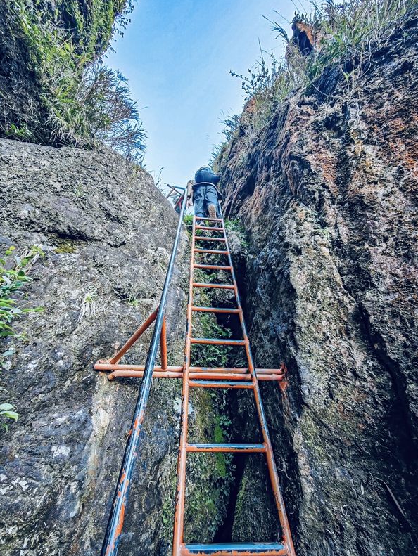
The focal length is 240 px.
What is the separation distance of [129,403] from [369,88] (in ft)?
11.8

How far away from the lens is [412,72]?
6.59 ft

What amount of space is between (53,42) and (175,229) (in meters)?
2.55

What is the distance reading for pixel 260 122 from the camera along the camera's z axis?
5.06m

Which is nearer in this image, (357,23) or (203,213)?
(357,23)

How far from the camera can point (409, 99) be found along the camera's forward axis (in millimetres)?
1928

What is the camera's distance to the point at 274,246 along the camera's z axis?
102 inches

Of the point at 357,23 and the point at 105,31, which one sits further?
the point at 105,31

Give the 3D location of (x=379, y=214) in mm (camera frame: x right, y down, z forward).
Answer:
(1276, -482, 1800)

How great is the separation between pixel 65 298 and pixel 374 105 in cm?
320

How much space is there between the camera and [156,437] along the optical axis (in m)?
1.88

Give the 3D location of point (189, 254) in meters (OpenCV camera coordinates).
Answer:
(-0.30, -0.37, 3.75)

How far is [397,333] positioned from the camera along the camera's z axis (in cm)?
145

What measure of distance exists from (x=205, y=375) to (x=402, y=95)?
2825 millimetres

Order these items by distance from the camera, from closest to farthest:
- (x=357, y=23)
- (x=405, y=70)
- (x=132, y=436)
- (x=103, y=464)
(x=132, y=436) < (x=103, y=464) < (x=405, y=70) < (x=357, y=23)

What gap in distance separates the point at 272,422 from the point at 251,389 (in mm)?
291

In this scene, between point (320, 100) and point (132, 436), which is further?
point (320, 100)

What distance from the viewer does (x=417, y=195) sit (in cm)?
165

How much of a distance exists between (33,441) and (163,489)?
0.95 meters

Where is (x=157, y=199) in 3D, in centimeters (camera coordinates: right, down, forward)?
(-78, -121, 367)

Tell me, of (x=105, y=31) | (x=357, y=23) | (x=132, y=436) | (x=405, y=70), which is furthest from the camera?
(x=105, y=31)

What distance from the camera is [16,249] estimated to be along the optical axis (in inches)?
72.0

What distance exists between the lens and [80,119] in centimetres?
292
